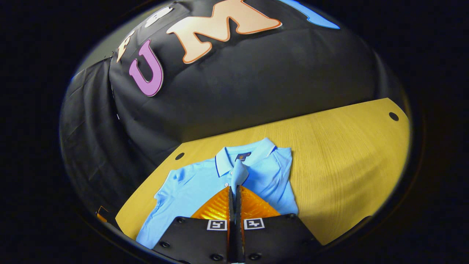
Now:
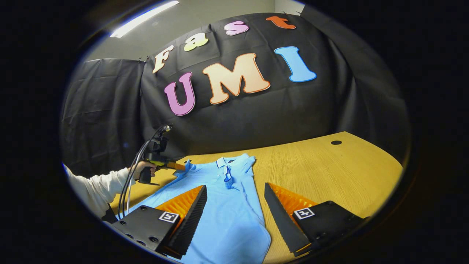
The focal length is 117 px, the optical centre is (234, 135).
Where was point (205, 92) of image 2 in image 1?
[174, 53]
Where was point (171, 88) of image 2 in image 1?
[134, 66]
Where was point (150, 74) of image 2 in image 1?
[115, 65]
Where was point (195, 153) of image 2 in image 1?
[191, 139]
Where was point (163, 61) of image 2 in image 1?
[125, 46]
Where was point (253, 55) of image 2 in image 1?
out of view
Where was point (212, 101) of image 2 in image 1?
[186, 59]
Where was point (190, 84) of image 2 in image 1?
[152, 52]
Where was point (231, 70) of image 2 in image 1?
[209, 16]
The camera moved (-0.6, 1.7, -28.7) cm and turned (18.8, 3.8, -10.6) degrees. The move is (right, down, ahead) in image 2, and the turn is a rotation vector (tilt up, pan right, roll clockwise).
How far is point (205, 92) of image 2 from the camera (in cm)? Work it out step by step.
Same point in image 1: (174, 53)
Lens distortion: too large to triangulate
Estimated depth ≈ 66.6 cm
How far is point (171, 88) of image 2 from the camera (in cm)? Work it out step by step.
Same point in image 1: (134, 66)
Lens distortion: too large to triangulate
Estimated depth ≈ 70.3 cm
